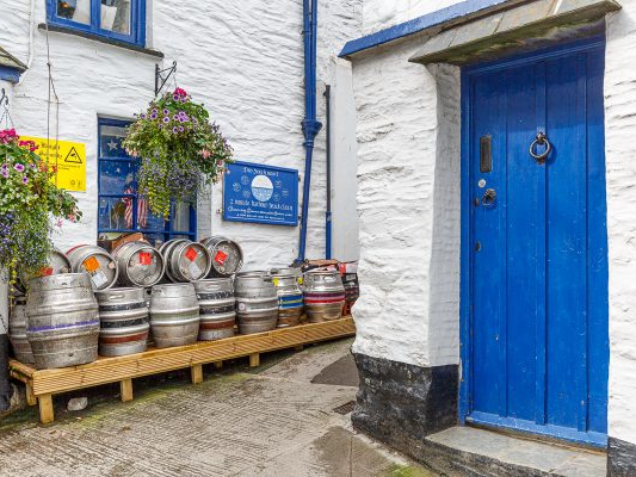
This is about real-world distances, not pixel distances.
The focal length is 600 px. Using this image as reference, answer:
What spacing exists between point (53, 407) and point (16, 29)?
3338 mm

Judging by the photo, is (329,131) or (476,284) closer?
(476,284)

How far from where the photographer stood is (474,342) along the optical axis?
3.68 meters

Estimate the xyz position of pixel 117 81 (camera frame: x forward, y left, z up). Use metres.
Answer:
(5.96, 2.01, 1.57)

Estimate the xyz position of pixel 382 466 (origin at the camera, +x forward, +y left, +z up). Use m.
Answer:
(3.47, -0.37, -1.32)

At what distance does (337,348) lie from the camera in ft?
20.6

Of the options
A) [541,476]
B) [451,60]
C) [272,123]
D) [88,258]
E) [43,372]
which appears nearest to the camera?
[541,476]

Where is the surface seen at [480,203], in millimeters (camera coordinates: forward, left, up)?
(3645, -981, 213)

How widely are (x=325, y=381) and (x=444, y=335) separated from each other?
6.04 ft

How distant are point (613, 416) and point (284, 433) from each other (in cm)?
206

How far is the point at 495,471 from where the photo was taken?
3.13 meters

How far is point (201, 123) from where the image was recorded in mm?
5755

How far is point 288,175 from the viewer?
24.4 feet

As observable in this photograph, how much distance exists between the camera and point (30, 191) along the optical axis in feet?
13.6

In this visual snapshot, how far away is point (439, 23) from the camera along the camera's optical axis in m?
3.44

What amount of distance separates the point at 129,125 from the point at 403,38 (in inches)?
138

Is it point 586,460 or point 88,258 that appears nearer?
point 586,460

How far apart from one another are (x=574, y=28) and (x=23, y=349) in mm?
4388

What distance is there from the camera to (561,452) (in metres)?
3.15

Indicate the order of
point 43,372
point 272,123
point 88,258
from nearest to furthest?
point 43,372 < point 88,258 < point 272,123

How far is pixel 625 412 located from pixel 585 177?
1190 mm

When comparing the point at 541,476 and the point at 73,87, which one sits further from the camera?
the point at 73,87

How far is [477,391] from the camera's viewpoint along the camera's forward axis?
3.67 meters
